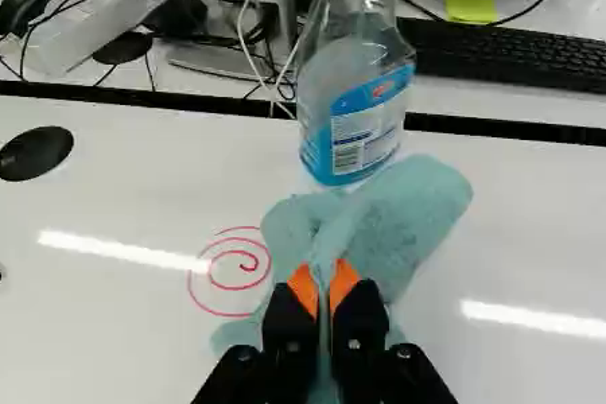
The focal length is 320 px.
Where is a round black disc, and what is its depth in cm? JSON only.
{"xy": [32, 154], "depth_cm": 36.6}
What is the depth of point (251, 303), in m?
0.268
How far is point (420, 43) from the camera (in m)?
0.422
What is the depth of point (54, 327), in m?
0.258
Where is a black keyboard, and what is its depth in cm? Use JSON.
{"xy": [517, 54], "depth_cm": 40.7}
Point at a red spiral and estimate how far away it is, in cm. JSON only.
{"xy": [234, 272], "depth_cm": 28.4}
